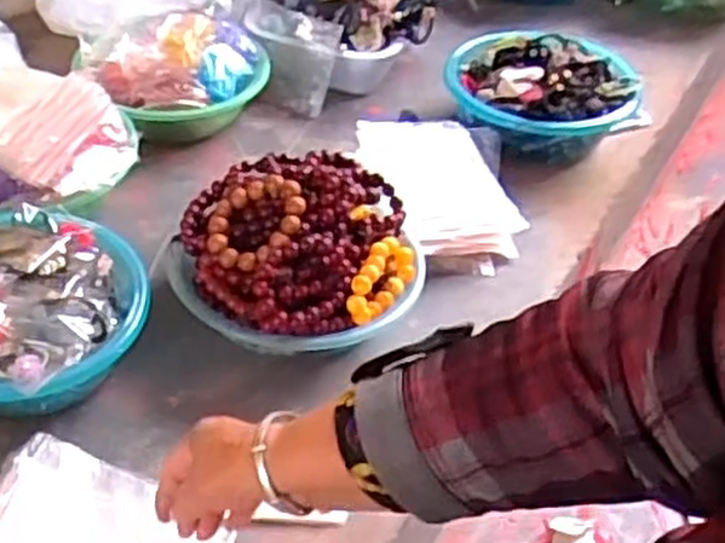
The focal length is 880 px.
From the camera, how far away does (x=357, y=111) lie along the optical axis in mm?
1159

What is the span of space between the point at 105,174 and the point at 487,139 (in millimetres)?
444

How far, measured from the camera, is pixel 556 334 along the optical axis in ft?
1.470

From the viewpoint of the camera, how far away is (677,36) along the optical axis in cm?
140.9

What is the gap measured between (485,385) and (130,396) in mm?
424

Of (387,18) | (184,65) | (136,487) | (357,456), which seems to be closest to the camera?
(357,456)

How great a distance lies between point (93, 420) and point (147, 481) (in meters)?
0.083

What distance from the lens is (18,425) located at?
0.730 m

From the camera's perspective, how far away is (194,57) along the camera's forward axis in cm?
104.3

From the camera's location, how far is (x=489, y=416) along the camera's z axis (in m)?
0.457

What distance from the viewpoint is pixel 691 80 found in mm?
1280

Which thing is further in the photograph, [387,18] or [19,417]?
[387,18]

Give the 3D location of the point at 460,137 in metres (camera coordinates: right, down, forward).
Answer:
(0.108, -0.152, 1.045)

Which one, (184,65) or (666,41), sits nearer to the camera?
(184,65)

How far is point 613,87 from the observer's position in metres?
1.092

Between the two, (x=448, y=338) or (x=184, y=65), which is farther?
(x=184, y=65)

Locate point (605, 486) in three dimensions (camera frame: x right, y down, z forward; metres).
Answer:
(0.122, 0.110, 0.465)

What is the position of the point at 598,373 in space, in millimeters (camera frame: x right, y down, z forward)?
(109, 49, 434)

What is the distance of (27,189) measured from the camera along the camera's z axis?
33.95 inches

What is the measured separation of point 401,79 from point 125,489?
2.552 feet

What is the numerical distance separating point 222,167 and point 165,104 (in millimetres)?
104

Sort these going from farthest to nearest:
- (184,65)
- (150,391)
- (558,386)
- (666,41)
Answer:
(666,41) → (184,65) → (150,391) → (558,386)

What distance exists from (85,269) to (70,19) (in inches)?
21.85
